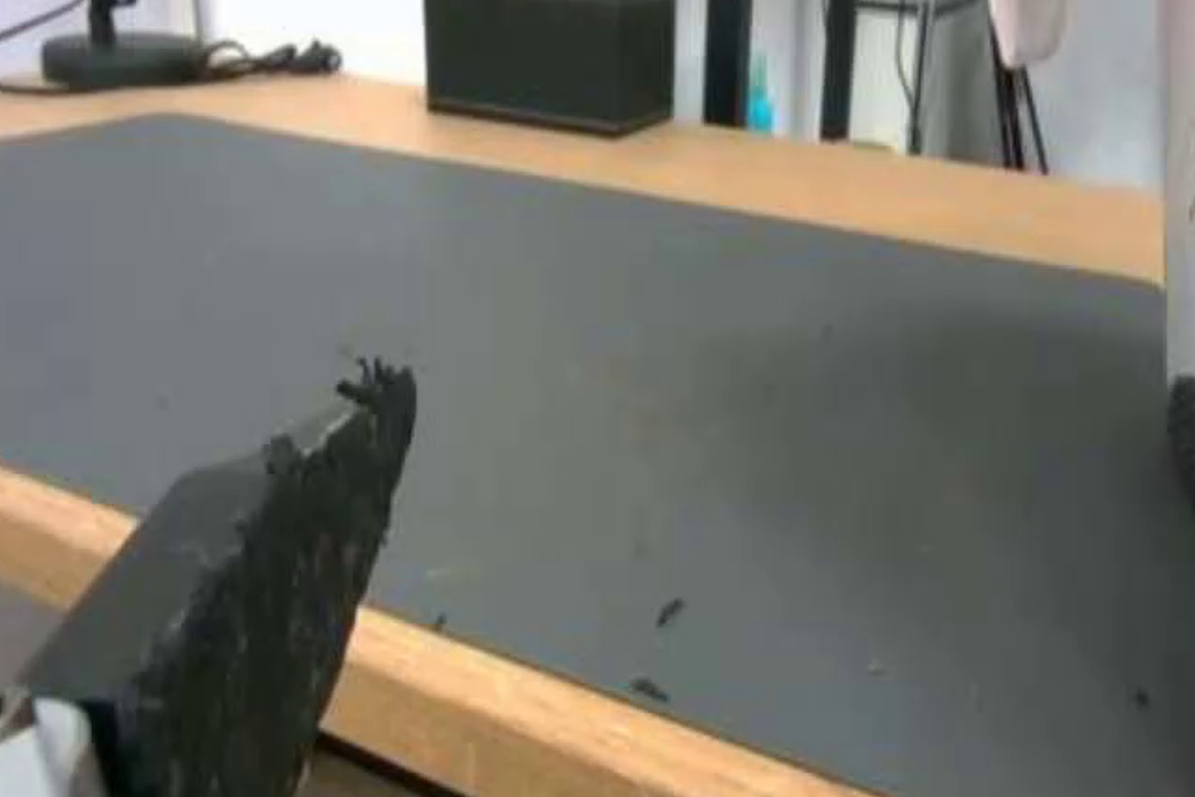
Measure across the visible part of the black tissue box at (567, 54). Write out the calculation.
Physical size ~ 22.9 cm
Endpoints: (426, 47), (673, 60)
Apparent size = sqrt((673 - 426)**2 + (60 - 47)**2) = 247 px
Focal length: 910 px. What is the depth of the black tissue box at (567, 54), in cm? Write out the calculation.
Distance from the camera = focal length * physical size / apparent size = 910 * 22.9 / 247 = 84.4 cm
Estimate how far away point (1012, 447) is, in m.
0.36
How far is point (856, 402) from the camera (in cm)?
39.3
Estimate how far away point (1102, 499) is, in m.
0.33
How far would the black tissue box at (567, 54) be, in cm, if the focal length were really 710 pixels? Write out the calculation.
Distance from the camera = focal length * physical size / apparent size = 710 * 22.9 / 247 = 65.8 cm
